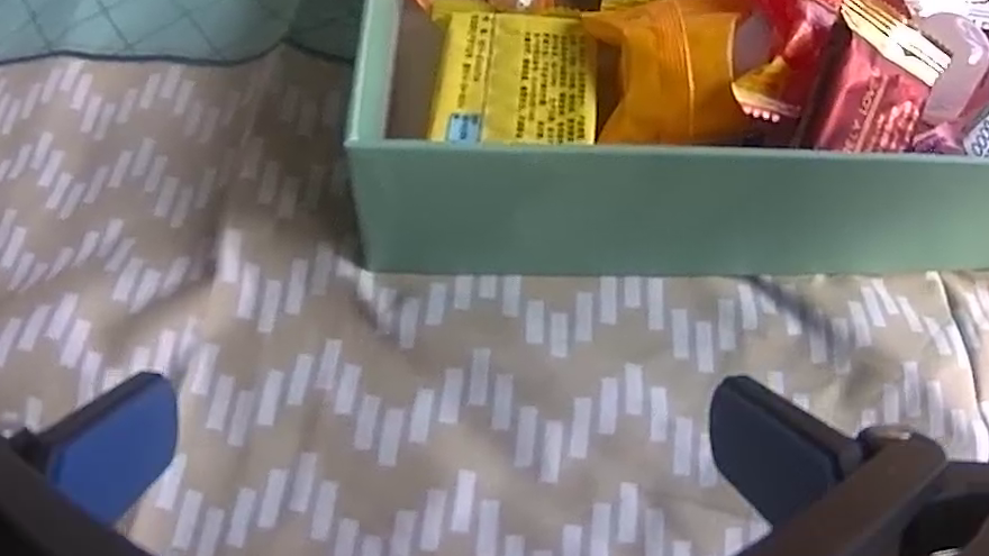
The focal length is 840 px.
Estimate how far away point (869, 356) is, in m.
0.221
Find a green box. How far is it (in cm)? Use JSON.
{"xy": [434, 204], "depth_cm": 21.7}
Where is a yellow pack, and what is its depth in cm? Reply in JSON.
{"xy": [516, 78], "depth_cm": 26.1}
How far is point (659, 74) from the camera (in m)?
0.246
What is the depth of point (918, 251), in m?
0.223
